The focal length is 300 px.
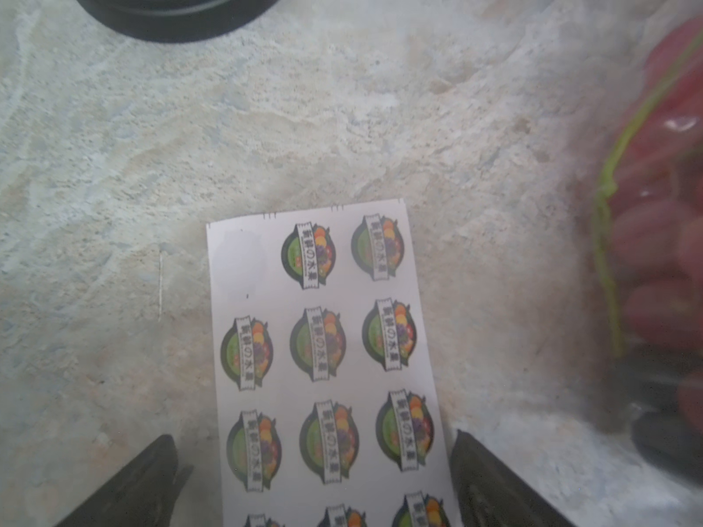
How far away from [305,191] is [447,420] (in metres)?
0.086

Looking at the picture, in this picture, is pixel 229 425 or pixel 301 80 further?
pixel 301 80

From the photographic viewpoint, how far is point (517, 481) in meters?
0.076

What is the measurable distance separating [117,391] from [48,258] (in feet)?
0.175

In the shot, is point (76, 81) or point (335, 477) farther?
point (76, 81)

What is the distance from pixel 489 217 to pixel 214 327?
102 millimetres

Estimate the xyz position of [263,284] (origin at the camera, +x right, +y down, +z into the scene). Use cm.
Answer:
(-3.1, 0.7, 9.7)

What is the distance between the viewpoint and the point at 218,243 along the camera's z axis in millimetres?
100

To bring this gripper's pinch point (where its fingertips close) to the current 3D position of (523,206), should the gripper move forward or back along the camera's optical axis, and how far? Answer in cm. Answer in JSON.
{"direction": "forward", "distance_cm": 2.1}

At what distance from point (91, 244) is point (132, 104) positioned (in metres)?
0.054

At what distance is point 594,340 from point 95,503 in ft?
0.477

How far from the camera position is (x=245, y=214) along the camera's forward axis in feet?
0.338

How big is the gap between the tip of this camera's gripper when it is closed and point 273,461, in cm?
1.4

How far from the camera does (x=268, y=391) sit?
90mm

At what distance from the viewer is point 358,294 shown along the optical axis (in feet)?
0.327

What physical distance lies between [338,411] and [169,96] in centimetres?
12.6

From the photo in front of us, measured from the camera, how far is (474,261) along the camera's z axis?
10.8 cm

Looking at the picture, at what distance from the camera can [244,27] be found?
11.9 centimetres

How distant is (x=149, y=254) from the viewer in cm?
9.7

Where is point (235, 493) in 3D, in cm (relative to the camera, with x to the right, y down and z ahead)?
(-3.6, 6.6, 8.3)

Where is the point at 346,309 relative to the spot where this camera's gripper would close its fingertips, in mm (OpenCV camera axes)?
(10, -40, 6)

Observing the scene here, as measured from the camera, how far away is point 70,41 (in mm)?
110

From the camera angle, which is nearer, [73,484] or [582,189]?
[73,484]

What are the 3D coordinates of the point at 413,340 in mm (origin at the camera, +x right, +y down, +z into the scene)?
(19, 24, 99)

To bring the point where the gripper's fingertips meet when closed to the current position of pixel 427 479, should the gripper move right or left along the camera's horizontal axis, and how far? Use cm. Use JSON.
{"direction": "right", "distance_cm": 3.5}
